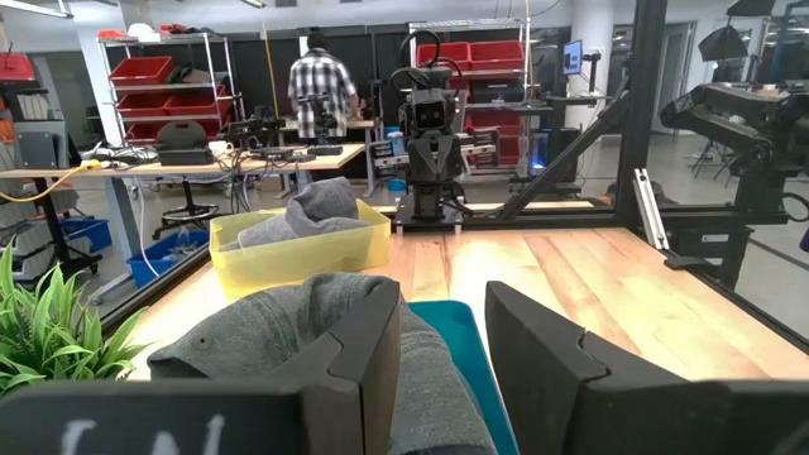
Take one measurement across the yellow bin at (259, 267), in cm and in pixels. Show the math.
Physical size ~ 26.4 cm
Edges: (213, 261), (388, 220)
Apparent size = sqrt((388 - 213)**2 + (261 - 220)**2) = 180 px
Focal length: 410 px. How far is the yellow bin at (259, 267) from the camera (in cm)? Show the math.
Depth = focal length * physical size / apparent size = 410 * 26.4 / 180 = 60.1 cm
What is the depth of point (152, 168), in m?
2.335
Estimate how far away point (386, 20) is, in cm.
507.2
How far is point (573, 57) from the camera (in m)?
4.807
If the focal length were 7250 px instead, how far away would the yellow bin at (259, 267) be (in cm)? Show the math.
Depth = focal length * physical size / apparent size = 7250 * 26.4 / 180 = 1063.3 cm
